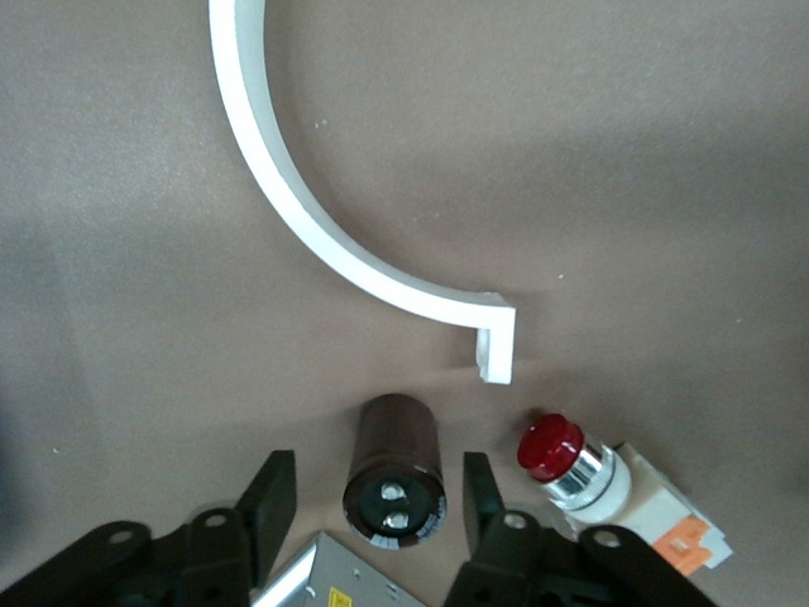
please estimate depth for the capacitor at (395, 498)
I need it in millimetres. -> 135
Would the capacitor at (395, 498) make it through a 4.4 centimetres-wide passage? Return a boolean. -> true
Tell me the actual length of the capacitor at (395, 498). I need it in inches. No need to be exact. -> 2
